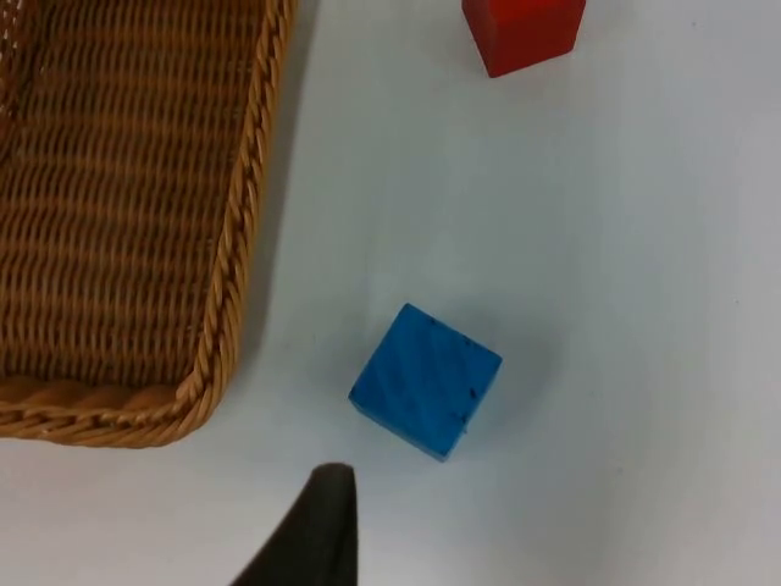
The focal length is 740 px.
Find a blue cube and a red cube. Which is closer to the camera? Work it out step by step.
Blue cube: at (426, 382), depth ~ 31.9 cm
Red cube: at (524, 32), depth ~ 37.6 cm
Compare the depths: 31.9 < 37.6
Closer to the camera: blue cube
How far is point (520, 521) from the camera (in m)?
0.347
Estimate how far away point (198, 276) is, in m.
0.376
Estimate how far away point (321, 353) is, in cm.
37.4
